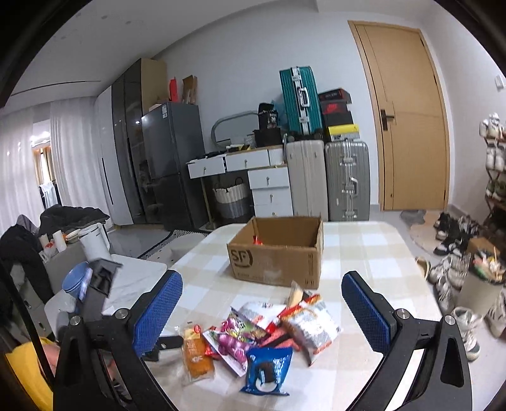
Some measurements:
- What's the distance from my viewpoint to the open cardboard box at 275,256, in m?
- The depth is 0.421 meters.
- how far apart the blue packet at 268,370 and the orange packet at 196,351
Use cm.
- Roughly 12.4 centimeters.
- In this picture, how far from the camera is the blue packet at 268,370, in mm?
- Looks like 214 millimeters.
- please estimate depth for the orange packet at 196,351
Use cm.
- I'd say 25.1 centimeters.
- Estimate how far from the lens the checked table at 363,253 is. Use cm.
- Estimated at 51.4 centimeters.
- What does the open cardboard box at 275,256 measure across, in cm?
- Something like 22.1 centimeters.
